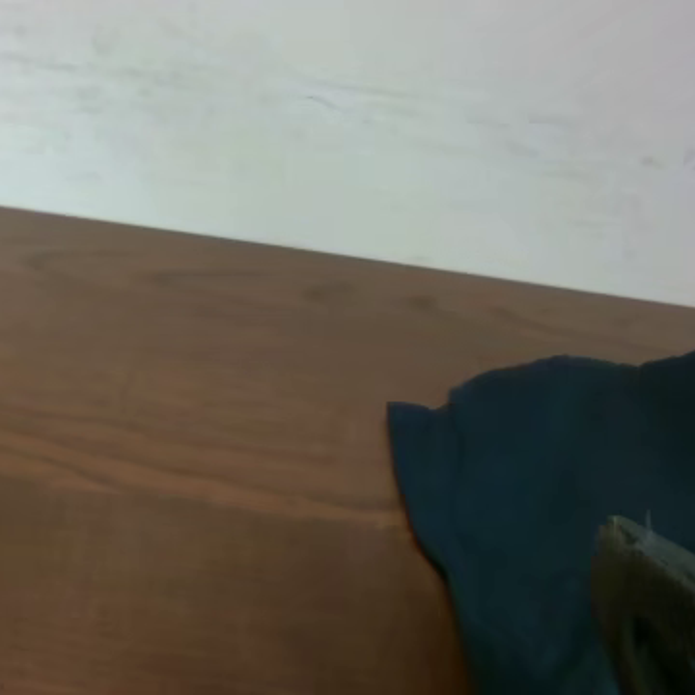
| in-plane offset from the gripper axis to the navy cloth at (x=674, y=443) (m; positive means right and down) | (+0.237, +0.137) |
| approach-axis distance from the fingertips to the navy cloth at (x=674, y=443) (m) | 0.245 |
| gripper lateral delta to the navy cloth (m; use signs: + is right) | +0.237 |
